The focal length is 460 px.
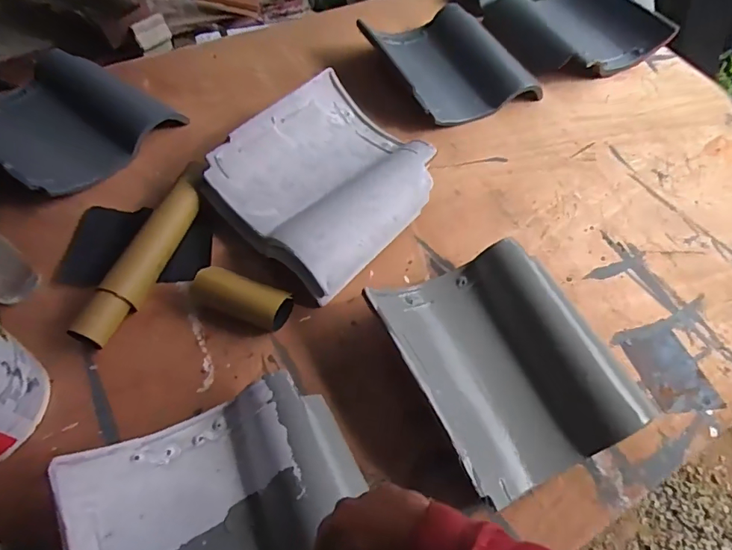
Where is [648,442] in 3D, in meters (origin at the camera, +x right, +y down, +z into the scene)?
(0.398, 0.235, 0.642)

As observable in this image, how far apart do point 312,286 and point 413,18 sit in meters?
0.870

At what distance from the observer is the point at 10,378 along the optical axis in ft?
1.716

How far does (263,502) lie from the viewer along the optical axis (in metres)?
0.526

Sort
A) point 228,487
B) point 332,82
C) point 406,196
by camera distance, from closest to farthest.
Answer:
point 228,487, point 406,196, point 332,82

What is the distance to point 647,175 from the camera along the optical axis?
92.7cm

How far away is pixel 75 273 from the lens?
2.335ft

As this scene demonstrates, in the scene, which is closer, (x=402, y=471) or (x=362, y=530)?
(x=362, y=530)

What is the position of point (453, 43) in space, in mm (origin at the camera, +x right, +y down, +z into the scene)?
(207, -549, 1083)

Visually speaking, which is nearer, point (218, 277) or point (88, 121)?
point (218, 277)

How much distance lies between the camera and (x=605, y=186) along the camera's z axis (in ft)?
2.962

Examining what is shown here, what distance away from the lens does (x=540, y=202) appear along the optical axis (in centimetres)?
87.4

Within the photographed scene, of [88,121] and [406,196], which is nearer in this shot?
[406,196]

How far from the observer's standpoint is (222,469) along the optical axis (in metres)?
0.566

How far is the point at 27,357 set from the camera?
0.570 m

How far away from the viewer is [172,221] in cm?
72.9

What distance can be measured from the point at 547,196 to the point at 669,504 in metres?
1.046

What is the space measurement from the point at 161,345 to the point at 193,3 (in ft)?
4.158

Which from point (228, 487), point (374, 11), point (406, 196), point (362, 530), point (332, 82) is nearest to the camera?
point (362, 530)

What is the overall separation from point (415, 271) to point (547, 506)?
1.247 feet

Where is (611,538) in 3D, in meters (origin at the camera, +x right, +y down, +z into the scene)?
(0.675, 0.725, 1.255)

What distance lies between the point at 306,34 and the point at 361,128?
438mm

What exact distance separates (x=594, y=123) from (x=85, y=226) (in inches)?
40.43
